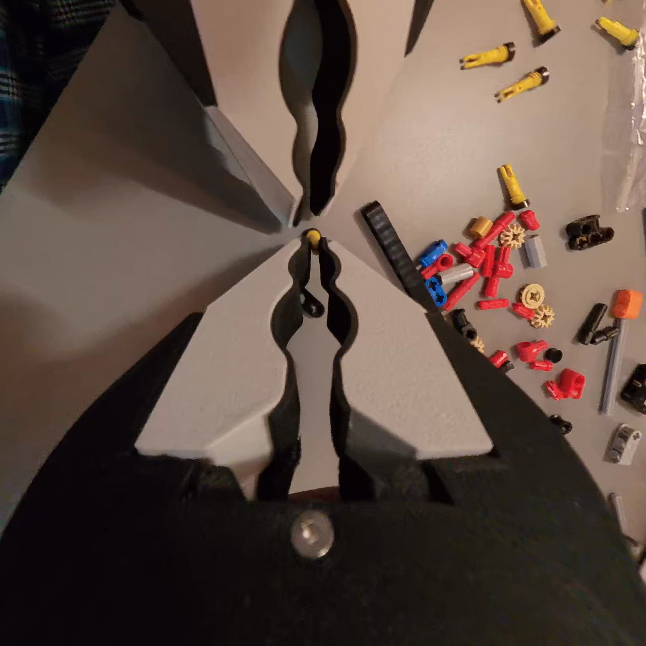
Query: What depth does the camera see point 303,487 at?
Result: 19.6 centimetres
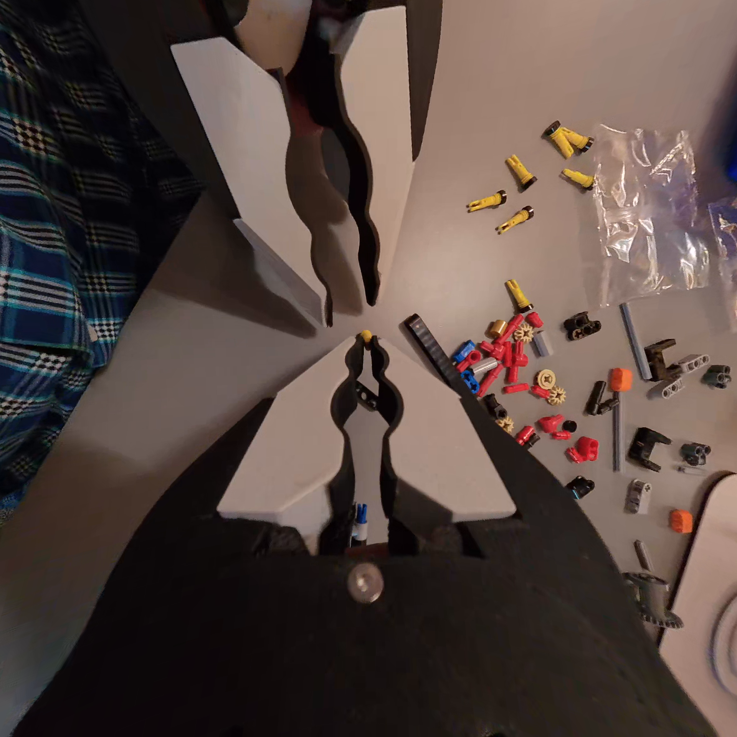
Query: What depth does the camera see point 656,557 at?
Result: 22.4 centimetres
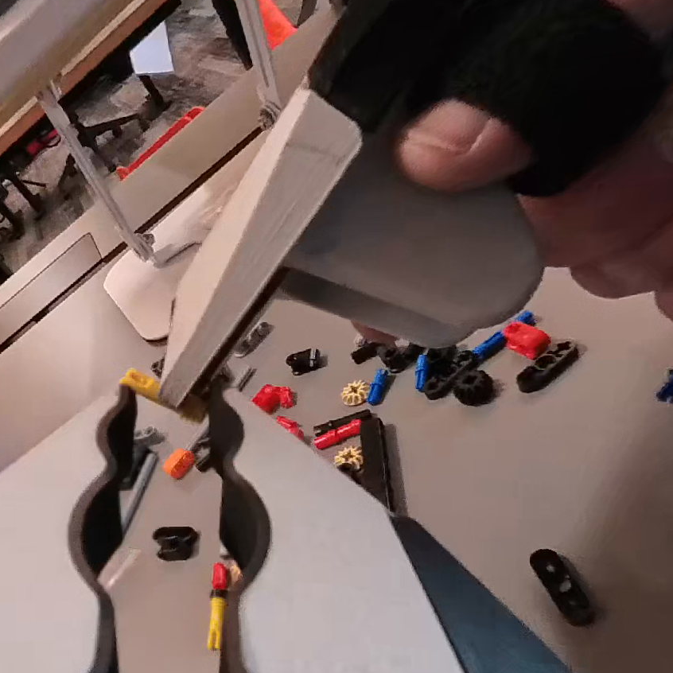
Query: What depth does the camera see the yellow pin near 141,382 at?
Result: 13.5 centimetres
